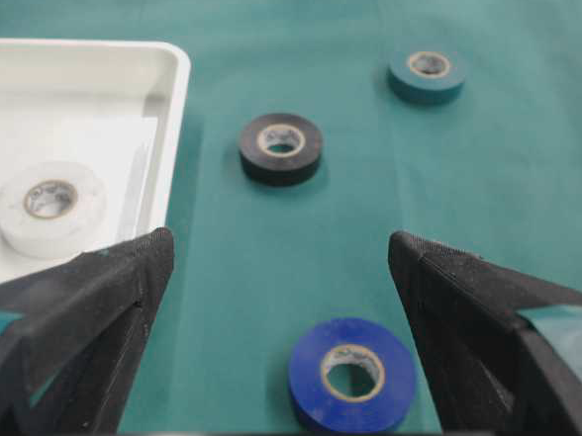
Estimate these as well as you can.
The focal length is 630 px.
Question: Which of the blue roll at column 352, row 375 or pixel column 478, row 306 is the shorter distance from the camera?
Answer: pixel column 478, row 306

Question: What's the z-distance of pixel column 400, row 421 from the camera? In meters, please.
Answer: about 0.357 meters

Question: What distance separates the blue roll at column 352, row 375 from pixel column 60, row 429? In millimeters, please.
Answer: about 284 millimeters

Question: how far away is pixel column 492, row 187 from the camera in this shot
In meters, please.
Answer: about 0.500 meters

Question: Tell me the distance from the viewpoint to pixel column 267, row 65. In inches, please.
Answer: about 23.3 inches

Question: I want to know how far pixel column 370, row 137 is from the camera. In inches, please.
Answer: about 20.9 inches

